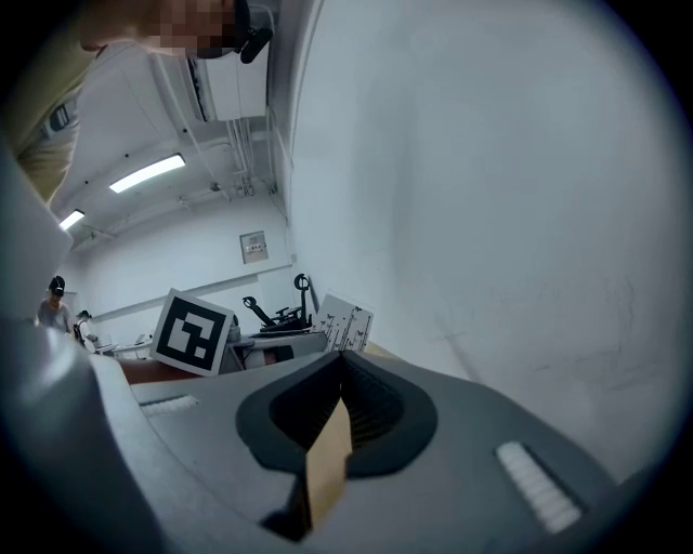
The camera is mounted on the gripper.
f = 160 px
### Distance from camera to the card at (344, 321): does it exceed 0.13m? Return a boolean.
True

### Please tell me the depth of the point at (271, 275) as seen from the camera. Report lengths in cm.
260.6cm

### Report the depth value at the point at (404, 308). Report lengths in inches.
13.8in

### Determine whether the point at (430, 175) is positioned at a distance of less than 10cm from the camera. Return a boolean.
False

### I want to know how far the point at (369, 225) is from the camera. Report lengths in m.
0.418m

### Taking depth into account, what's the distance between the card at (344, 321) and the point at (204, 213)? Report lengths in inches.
131.8in

